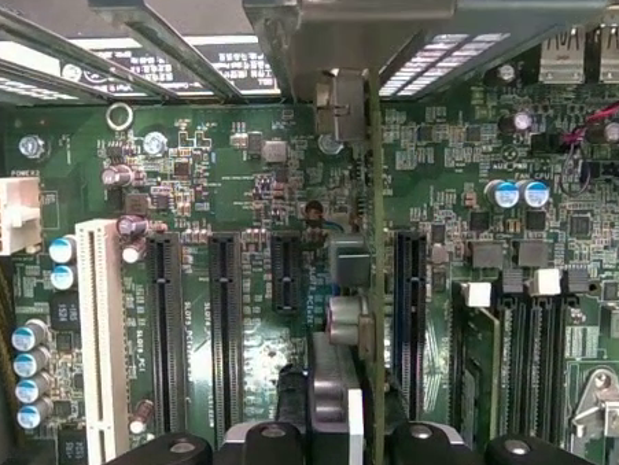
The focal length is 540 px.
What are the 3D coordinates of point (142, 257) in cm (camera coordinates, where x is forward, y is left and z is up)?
(17.8, 5.5, -0.8)

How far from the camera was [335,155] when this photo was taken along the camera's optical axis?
179mm

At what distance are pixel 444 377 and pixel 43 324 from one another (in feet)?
0.46

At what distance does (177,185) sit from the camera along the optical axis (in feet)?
0.59

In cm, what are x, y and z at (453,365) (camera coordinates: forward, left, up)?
(18.5, -4.9, -4.5)

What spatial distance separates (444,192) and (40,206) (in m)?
0.14

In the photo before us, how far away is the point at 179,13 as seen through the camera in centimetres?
7.7

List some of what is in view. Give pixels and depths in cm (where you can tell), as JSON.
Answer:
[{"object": "motherboard", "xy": [235, 162], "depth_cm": 17.8}, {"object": "gpu", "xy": [374, 211]}]

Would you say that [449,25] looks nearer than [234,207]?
Yes

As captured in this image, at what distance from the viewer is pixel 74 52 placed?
10.2 centimetres

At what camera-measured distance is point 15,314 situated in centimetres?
18.4

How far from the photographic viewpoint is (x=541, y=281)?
0.542 ft

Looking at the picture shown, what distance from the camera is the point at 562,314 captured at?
0.18m

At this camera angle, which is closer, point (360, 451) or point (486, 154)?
point (360, 451)

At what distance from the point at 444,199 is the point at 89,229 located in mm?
115

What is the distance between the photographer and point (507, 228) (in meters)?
0.18

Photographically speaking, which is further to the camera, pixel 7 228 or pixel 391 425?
pixel 7 228

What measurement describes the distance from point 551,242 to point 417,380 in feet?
0.21
